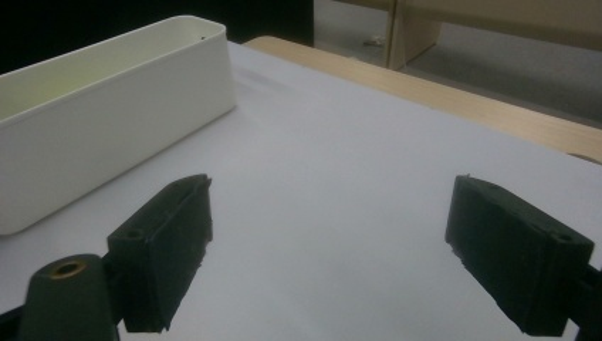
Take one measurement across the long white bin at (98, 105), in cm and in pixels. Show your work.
Real size ~ 13.5 cm
Edges: (85, 48), (126, 169)
Size in pixels = sqrt((126 - 85)**2 + (169 - 48)**2) = 128 px
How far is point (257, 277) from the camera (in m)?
0.224
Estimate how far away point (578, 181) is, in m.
0.267
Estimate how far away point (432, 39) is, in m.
1.992
